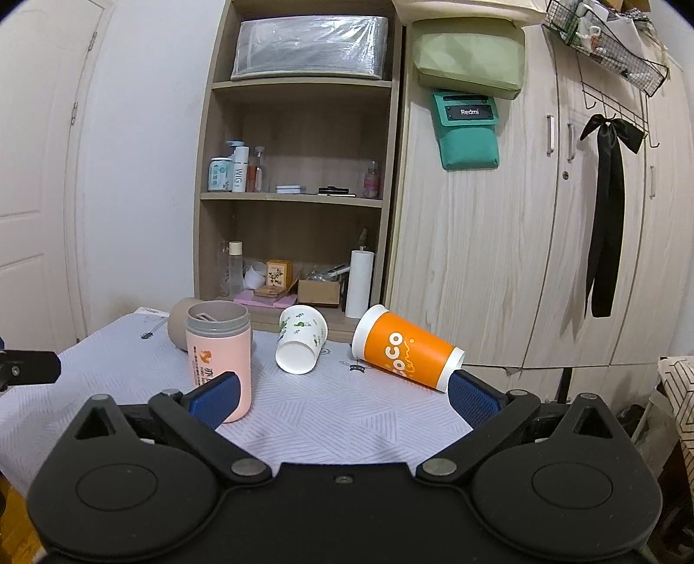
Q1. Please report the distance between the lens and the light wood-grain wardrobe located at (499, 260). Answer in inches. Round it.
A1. The light wood-grain wardrobe located at (499, 260) sits about 27 inches away.

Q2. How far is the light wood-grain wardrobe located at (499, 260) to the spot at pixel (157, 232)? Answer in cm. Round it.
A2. Somewhere around 121 centimeters.

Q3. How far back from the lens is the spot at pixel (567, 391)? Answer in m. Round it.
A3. Its depth is about 0.78 meters.

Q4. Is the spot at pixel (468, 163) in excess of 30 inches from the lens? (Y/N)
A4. N

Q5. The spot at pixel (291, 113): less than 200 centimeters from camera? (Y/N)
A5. Y

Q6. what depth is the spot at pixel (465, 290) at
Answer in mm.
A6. It's about 707 millimeters away.

